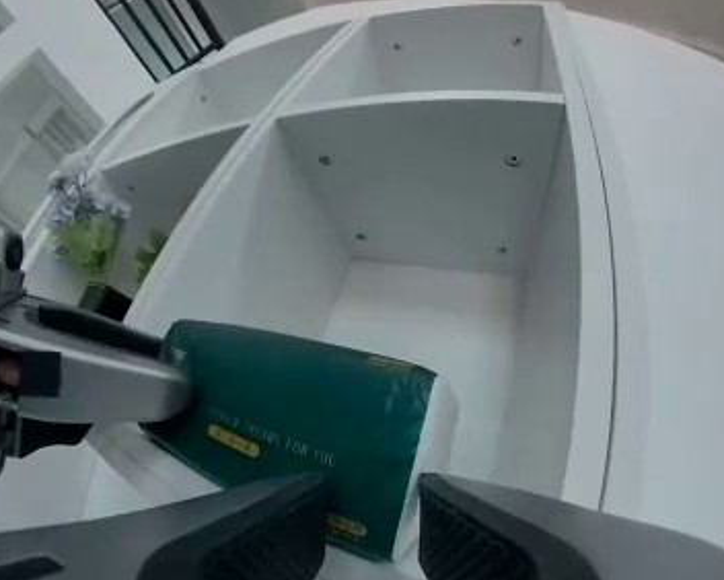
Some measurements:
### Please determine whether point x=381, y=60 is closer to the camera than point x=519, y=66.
No.

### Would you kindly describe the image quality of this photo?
The image is somewhat soft and slightly blurry, with wide-angle distortion that makes straight edges look curved.

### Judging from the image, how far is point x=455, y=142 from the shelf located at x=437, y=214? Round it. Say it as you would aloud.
Four inches.

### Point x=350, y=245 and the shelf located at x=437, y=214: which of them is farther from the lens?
Point x=350, y=245.

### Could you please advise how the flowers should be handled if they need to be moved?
Gently, without crushing the petals.

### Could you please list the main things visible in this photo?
A white shelving unit, a green package with printed text, pale purple flowers, and parts of robot grippers are visible.

